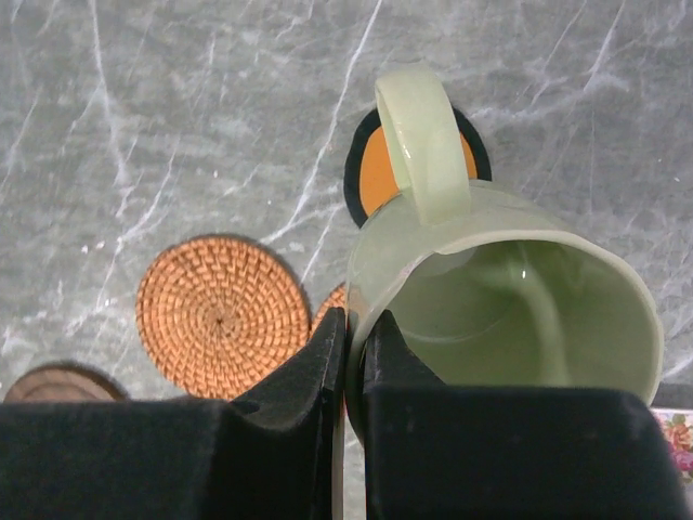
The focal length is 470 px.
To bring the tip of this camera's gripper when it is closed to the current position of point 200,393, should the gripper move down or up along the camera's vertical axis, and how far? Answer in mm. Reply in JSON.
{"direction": "down", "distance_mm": 68}

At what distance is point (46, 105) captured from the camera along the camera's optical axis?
11.00 inches

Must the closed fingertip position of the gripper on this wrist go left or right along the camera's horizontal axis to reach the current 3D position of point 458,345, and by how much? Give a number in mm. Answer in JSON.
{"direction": "right", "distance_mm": 39}

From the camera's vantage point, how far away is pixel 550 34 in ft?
0.772

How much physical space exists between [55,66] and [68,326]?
15.7 centimetres

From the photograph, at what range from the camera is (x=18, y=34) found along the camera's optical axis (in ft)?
0.890

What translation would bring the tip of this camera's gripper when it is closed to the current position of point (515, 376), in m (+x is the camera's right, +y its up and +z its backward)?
(0.057, -0.025, -0.019)

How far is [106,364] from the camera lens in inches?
12.50

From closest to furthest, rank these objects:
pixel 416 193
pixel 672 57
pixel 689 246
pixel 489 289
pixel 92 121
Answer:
pixel 416 193 < pixel 489 289 < pixel 672 57 < pixel 689 246 < pixel 92 121

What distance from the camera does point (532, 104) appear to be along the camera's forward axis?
24.5 cm

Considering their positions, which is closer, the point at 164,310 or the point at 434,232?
the point at 434,232

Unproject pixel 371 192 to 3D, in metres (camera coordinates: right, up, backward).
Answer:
(0.015, 0.038, -0.265)

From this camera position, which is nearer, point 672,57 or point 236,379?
point 672,57

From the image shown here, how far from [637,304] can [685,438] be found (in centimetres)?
21.8

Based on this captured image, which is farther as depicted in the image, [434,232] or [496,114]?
[496,114]

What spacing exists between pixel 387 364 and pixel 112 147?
0.251m

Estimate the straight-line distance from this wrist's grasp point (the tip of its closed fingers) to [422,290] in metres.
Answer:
0.043

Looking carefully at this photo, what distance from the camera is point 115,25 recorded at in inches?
10.36

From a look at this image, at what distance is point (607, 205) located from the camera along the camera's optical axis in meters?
0.252

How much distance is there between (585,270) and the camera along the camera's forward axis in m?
0.147

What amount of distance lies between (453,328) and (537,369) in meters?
0.036

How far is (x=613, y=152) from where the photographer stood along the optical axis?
0.245 meters

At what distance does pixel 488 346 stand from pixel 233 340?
0.171 meters

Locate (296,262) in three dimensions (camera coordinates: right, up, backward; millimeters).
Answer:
(-29, -2, -284)

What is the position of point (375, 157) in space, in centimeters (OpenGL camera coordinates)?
(1.6, 5.7, -26.0)

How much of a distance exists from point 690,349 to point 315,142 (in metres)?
0.254

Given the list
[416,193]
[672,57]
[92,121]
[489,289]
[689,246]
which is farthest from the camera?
[92,121]
